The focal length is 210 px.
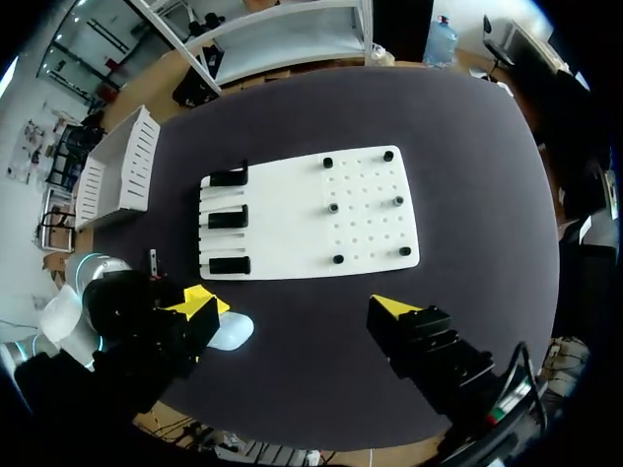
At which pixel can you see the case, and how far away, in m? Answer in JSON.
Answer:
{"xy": [234, 331], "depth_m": 0.144}

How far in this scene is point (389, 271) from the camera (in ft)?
0.787

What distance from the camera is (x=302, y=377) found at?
0.240 meters

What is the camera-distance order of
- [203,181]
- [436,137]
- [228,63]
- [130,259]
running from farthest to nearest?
[228,63]
[130,259]
[203,181]
[436,137]

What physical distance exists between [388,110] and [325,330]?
1.068ft

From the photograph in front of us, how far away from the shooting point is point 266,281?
10.38 inches

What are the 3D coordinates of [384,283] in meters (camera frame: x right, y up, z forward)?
(0.090, -0.061, 0.239)

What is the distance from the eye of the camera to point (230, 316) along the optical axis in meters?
0.156

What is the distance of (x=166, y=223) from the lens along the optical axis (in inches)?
12.06

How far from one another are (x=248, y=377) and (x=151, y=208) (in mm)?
355

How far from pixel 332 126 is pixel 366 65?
4.260 ft

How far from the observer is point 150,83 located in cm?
161.2

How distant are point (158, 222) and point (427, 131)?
0.481 m

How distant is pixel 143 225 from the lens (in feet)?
1.046

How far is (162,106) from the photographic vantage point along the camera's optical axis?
1.433 meters

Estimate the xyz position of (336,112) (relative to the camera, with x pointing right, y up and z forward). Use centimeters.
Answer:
(4.0, 18.2, 27.6)

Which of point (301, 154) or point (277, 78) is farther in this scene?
point (277, 78)

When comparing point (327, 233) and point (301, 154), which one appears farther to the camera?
point (301, 154)
